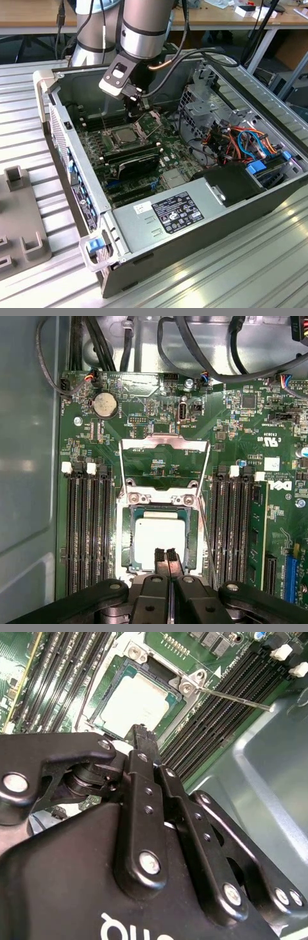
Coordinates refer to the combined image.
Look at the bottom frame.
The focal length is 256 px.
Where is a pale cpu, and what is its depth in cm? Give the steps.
Pixel: (137, 701)
Endpoints: (109, 690), (160, 722)
Span in pixels = sqrt((160 - 109)**2 + (722 - 690)**2) = 60 px
Physical span ~ 4.7 cm
Depth = focal length * physical span / span in pixels = 256 * 4.7 / 60 = 20.1 cm
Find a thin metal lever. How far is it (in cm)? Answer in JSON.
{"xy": [233, 698], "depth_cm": 15.3}
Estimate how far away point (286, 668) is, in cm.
17.5
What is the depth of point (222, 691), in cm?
19.5
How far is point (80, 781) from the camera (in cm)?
11.6
